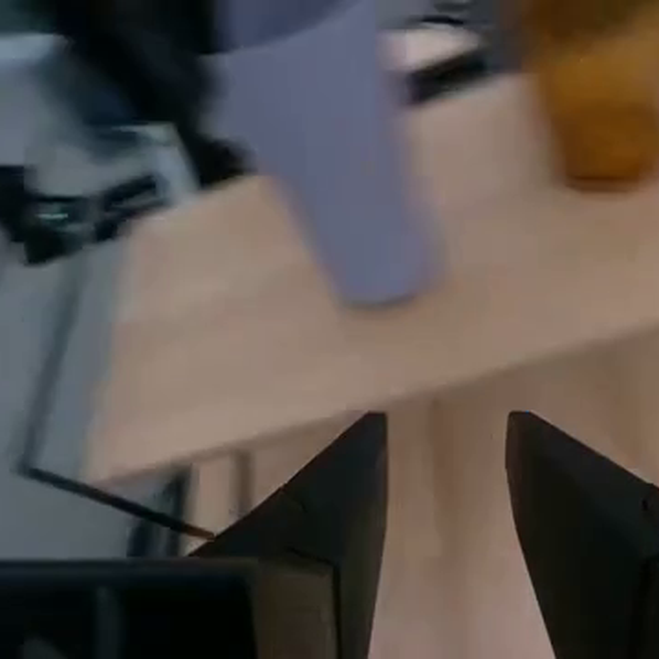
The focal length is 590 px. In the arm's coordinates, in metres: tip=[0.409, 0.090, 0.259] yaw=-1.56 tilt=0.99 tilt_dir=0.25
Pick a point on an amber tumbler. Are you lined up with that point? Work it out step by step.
Amber tumbler: at (601, 44)
Where the gripper would land if lowered straight down: (554, 572)
Offset right in the picture: about 0.054 m
Offset up in the picture: about 0.172 m
Picture right, in the arm's axes = (cos(yaw), sin(yaw)) = (cos(-1.56), sin(-1.56)) = (0.011, -1.000)
Picture up, in the arm's axes = (-sin(yaw), cos(yaw)) = (1.000, 0.011)
Move = offset right * picture right + offset up * picture up = 0.054 * (0.011, -1.000) + 0.172 * (1.000, 0.011) = (0.173, -0.052) m
New position = tip + move = (0.409, 0.090) + (0.173, -0.052) = (0.582, 0.038) m
Distance to move = sqrt(0.173^2 + (-0.052)^2) = 0.181 m
Lined up (within 0.02 m)? 0.181 >= 0.02, so no
